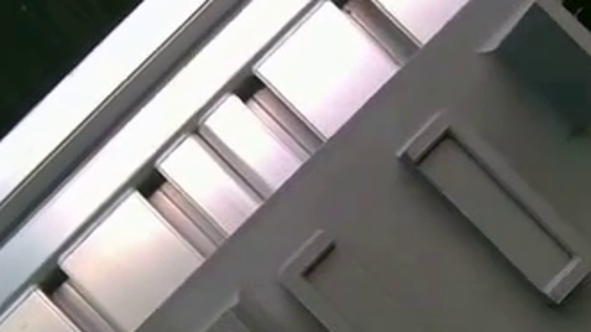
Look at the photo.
Query: Can the hand, opened 3cm, get around the grey holder at [477, 182]? True or false?
Result: True
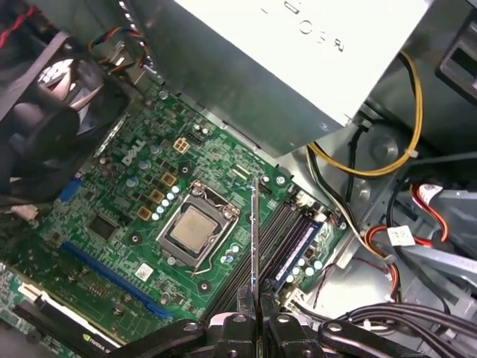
Query: Can the hand, opened 8cm, get around the processor socket? True or false?
Result: True
